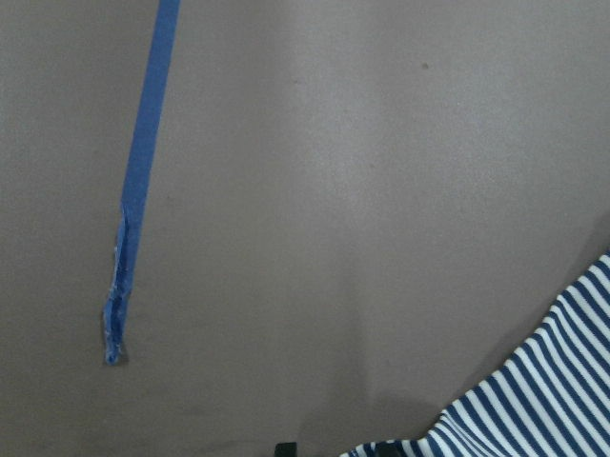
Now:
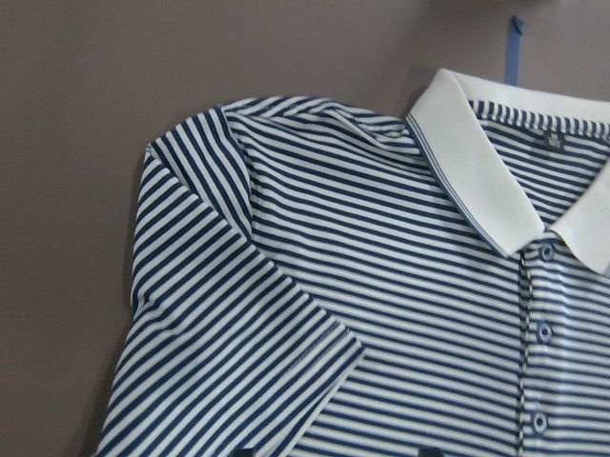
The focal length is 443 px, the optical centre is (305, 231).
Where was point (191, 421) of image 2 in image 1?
out of view
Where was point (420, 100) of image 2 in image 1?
out of view
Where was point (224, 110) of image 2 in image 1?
out of view
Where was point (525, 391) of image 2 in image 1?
out of view
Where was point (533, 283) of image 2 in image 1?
out of view
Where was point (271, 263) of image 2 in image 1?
out of view
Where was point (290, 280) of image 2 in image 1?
out of view
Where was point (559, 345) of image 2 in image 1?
out of view
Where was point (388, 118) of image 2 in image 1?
out of view
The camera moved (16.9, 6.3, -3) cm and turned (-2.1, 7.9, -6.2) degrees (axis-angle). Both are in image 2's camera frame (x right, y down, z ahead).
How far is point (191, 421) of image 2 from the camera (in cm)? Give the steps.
Match in image 1: out of view, so can't triangulate
Depth by eye ≈ 20.3 cm
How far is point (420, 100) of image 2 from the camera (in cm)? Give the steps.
Match in image 1: out of view, so can't triangulate
Depth by eye ≈ 26.3 cm
